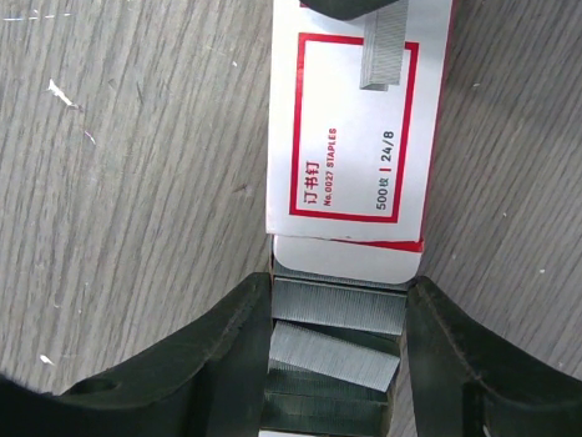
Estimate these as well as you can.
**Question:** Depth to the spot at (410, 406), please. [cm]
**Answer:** Approximately 16.3 centimetres.

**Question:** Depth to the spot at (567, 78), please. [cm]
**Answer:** Approximately 12.7 centimetres.

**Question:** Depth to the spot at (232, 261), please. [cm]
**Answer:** Approximately 15.1 centimetres.

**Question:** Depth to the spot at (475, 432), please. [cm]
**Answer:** Approximately 6.1 centimetres.

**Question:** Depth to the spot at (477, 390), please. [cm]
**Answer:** Approximately 6.6 centimetres.

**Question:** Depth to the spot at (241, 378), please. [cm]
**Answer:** Approximately 9.7 centimetres.

